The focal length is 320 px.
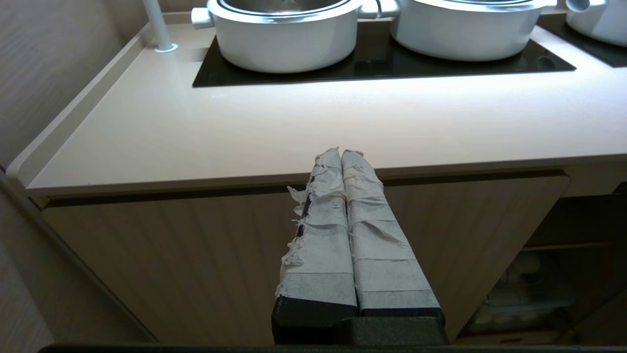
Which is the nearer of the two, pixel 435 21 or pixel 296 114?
pixel 296 114

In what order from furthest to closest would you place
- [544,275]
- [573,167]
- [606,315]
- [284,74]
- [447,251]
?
[544,275] > [606,315] > [284,74] > [447,251] > [573,167]

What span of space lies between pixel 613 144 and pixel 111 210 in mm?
770

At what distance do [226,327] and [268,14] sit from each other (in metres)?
0.713

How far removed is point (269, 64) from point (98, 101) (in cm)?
33.5

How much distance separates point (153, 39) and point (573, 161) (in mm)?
954

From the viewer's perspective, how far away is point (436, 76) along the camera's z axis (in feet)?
2.166

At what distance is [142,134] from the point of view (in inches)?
20.93

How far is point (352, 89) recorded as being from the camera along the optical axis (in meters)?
0.625

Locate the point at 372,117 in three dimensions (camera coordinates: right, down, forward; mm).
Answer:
(104, -108, 553)

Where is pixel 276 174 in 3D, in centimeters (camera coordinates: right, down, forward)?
(-5.0, -0.8, 45.0)

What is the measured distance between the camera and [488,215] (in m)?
0.543

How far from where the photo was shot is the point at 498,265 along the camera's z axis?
662 mm

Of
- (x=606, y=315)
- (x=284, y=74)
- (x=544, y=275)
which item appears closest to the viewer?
(x=284, y=74)

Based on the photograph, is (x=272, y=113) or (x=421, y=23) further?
(x=421, y=23)

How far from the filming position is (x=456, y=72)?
0.674 metres

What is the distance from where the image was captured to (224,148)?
498 mm

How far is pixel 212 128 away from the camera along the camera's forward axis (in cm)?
53.8

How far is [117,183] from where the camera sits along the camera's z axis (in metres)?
0.447

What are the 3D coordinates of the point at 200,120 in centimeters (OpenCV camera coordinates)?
(-19.3, -10.3, 55.7)

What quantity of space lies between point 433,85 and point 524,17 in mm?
229

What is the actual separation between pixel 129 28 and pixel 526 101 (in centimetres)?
95.8

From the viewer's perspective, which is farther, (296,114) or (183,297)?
(183,297)
